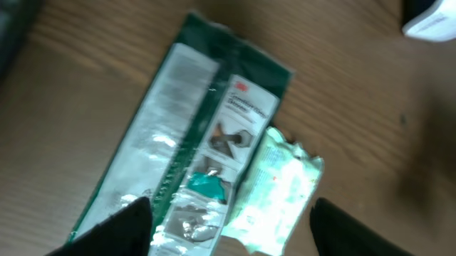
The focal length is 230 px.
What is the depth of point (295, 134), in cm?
28.8
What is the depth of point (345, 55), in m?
0.31
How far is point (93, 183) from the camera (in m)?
0.23
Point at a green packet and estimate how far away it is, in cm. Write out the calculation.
Pixel: (211, 102)
Edges: (129, 124), (238, 182)
Span in the image = sqrt((238 - 129)^2 + (182 - 124)^2) = 123 px
Real span: about 12.8 cm
Depth = focal length * real span / span in the image = 230 * 12.8 / 123 = 23.9 cm
